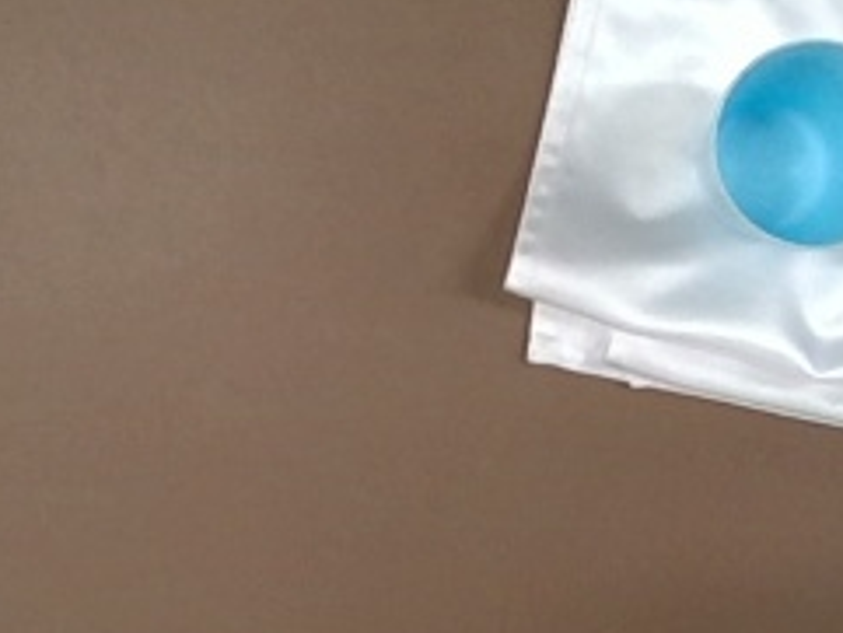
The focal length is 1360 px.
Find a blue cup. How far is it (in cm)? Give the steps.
Pixel: (823, 145)
Edges: (816, 43), (816, 246)
Size in pixels = 246 − 43 = 203 px
True size ≈ 7.4 cm
Depth = focal length × true size / size in pixels = 1360 × 7.4 / 203 = 49.6 cm
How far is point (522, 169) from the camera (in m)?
0.579
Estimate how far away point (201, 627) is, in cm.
60.7
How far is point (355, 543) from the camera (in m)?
0.600
